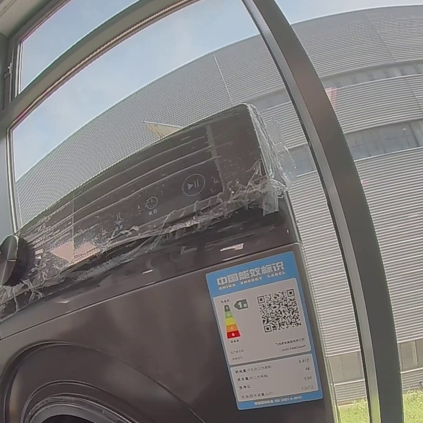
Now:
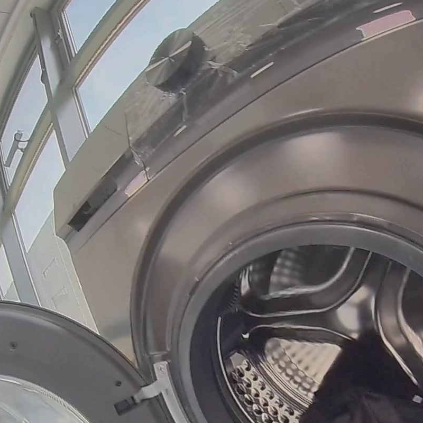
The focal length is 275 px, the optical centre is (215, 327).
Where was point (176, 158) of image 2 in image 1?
[15, 334]
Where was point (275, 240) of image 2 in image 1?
[71, 409]
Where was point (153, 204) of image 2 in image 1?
[3, 355]
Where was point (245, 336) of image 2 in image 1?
hidden
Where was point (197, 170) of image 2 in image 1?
[26, 348]
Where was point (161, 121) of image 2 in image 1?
[4, 306]
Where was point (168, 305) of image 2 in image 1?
[18, 421]
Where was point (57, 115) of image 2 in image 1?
out of view
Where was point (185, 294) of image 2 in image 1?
[26, 419]
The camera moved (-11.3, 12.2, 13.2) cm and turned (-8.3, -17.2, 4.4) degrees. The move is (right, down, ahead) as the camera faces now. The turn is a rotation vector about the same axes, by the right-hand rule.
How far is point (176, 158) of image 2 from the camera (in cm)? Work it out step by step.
In image 1: (15, 334)
Lens distortion: too large to triangulate
Depth by eye ≈ 21.2 cm
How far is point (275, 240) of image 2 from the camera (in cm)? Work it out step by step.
In image 1: (71, 409)
Lens distortion: too large to triangulate
Depth by eye ≈ 19.7 cm
